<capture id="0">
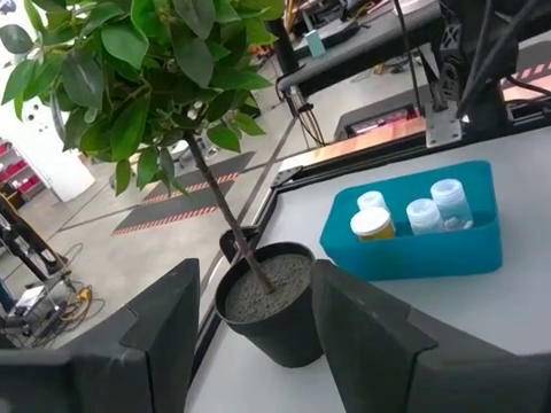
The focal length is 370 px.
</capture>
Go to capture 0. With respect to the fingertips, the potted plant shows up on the left side of the frame.
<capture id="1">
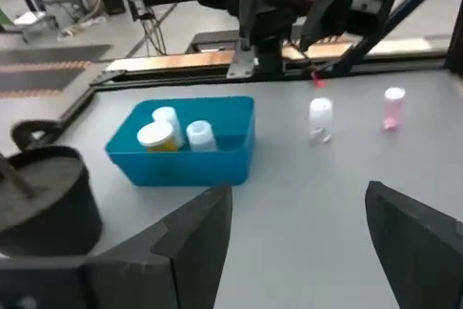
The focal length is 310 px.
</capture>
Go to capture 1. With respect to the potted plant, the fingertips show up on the right side of the frame.
